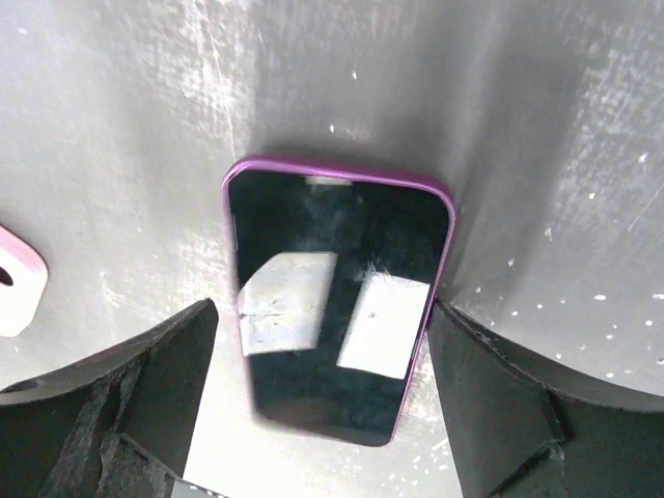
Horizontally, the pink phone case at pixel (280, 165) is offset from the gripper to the left.
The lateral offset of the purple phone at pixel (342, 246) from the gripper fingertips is 7 millimetres to the right.
